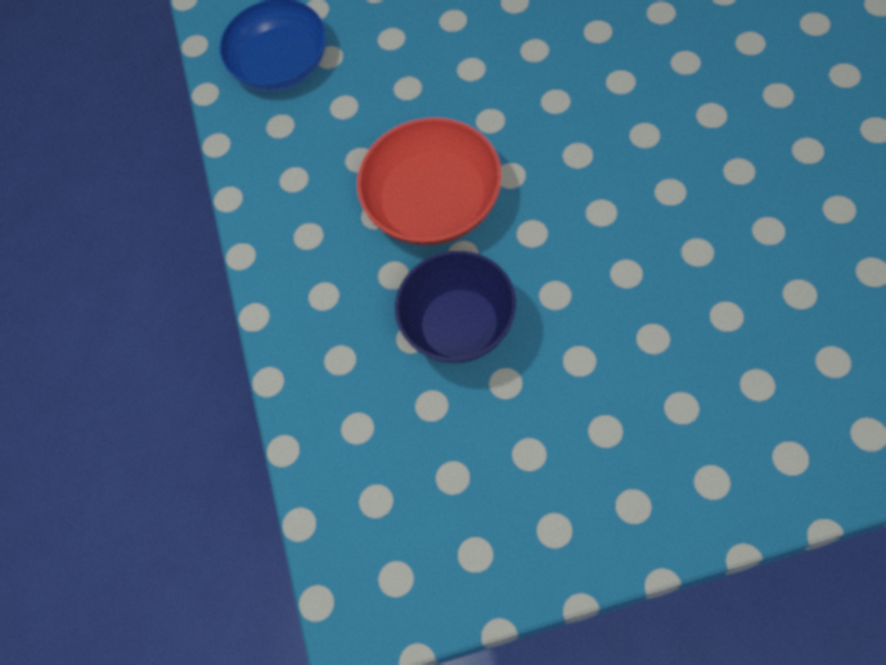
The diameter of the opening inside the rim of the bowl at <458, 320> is 78 mm.
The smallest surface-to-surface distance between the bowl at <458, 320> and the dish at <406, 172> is 17 mm.
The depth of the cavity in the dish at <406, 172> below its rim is 23 mm.
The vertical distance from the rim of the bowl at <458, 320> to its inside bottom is 31 mm.
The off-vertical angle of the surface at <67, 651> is 90 degrees.
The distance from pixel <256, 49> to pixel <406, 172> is 185 mm.
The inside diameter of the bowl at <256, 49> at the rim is 85 mm.
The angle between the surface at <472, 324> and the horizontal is 0 degrees.
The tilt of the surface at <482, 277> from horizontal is 66 degrees.
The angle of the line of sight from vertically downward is 25 degrees.
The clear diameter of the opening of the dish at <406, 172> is 102 mm.
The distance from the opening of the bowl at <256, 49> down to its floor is 20 mm.
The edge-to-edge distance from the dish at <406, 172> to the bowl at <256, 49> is 96 mm.
